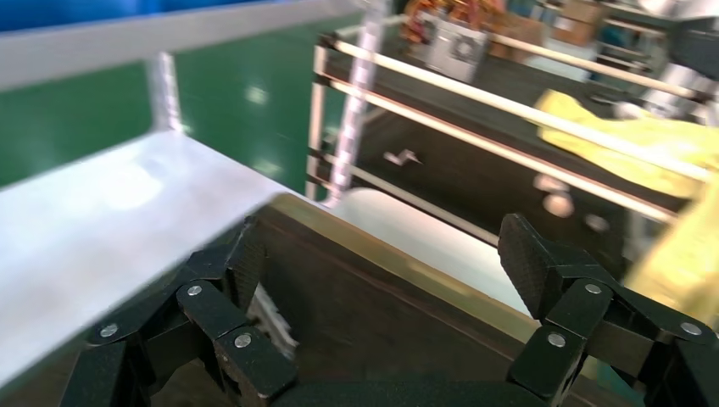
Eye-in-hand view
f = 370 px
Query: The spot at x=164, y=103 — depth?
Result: About 84.4 cm.
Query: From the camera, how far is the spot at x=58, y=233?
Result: The camera is 54.7 cm from the spot at x=58, y=233.
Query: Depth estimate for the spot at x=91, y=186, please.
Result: I'd estimate 63.2 cm.
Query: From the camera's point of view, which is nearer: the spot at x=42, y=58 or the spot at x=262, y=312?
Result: Closer: the spot at x=42, y=58
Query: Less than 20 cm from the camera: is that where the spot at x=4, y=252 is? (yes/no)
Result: No.
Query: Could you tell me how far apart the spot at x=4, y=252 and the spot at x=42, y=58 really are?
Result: Looks like 46.0 cm.
